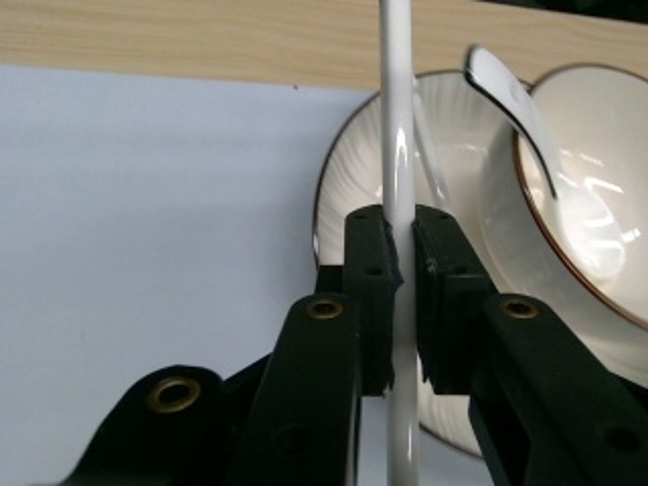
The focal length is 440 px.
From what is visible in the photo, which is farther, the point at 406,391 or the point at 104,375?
the point at 104,375

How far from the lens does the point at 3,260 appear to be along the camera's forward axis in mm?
178

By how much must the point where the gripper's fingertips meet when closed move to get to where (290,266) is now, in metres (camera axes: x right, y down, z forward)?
(-0.035, 0.003, 0.082)

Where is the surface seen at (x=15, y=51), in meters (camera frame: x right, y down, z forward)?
(-0.142, -0.089, 0.218)

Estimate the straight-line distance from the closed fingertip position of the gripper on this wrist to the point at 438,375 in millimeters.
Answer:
35

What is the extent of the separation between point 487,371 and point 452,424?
0.332 feet

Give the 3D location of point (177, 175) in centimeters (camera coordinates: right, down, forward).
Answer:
(-6.4, -3.0, 20.1)

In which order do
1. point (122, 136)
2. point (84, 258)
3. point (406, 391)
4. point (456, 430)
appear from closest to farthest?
point (406, 391) < point (456, 430) < point (84, 258) < point (122, 136)

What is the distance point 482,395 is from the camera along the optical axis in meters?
0.076

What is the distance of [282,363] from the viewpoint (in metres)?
0.062

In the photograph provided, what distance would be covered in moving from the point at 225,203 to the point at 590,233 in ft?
0.542

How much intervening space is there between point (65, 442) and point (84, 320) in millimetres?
42

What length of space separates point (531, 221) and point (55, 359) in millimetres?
175

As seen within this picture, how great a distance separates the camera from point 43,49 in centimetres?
22.2

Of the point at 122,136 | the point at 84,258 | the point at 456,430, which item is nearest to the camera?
the point at 456,430

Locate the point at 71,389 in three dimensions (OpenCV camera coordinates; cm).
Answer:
(-9.0, 5.3, 16.6)

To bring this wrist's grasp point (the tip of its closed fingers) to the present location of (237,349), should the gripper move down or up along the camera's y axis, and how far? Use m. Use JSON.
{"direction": "down", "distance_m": 0.035}

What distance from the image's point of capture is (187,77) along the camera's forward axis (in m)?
0.219

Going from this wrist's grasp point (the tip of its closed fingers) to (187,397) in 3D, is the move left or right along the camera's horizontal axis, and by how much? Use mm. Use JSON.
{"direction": "left", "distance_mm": 39}

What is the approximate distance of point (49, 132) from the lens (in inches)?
7.81

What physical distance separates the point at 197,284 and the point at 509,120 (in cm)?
13.5

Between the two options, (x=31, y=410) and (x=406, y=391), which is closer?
(x=406, y=391)

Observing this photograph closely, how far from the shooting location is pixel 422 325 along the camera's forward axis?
0.292ft

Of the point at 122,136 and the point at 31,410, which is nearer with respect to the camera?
the point at 31,410

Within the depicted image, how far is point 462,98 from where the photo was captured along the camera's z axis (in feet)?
0.710

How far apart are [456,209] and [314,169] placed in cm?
7.2

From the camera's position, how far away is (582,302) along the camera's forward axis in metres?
0.138
